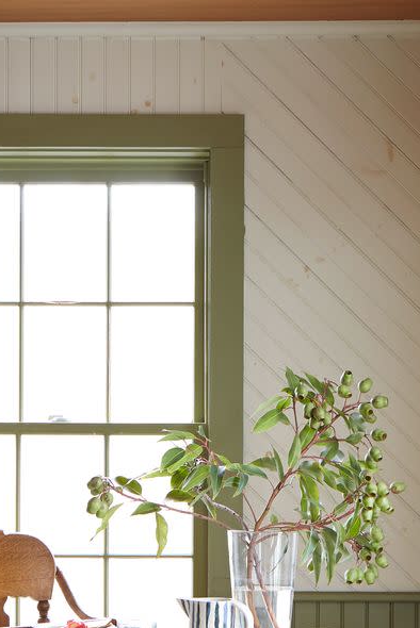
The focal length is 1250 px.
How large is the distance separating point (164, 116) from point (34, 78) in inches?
18.6

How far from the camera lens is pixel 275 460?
295 centimetres

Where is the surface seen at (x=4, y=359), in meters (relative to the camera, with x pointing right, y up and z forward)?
(-0.72, -0.16, 4.46)

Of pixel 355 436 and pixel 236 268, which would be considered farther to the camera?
pixel 236 268

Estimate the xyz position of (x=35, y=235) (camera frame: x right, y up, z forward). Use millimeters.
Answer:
(-607, 266, 4502)

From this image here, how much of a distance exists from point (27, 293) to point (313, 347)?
1.03 metres

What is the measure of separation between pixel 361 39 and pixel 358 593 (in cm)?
189

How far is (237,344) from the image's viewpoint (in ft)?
14.0

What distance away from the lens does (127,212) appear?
14.7 feet

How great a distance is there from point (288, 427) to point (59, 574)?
914 millimetres

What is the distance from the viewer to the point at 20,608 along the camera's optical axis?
432 centimetres

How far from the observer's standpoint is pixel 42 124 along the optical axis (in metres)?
4.40

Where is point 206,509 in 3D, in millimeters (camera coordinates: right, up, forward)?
(-14, -671, 4264)

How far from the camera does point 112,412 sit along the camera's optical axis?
440 cm

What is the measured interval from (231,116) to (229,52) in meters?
0.23

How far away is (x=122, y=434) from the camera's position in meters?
4.39

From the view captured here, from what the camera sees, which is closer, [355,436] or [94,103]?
[355,436]

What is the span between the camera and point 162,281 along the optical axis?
14.6 feet

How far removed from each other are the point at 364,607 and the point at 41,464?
1.23m

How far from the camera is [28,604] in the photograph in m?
4.33

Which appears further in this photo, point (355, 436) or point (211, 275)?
point (211, 275)
